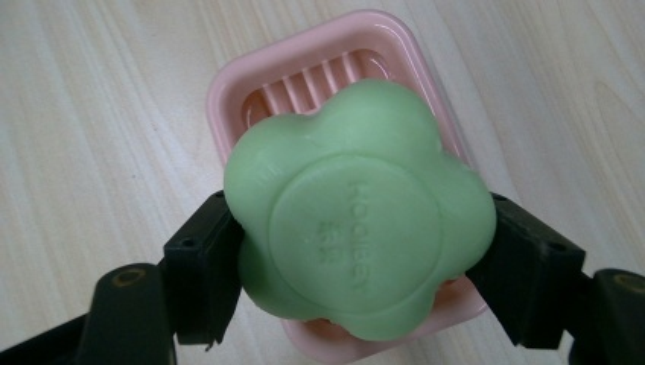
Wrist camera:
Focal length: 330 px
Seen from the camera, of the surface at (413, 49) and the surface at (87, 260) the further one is the surface at (87, 260).
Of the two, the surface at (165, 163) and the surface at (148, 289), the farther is the surface at (165, 163).
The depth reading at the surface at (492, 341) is 6 inches.
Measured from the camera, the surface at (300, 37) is 5 inches away.
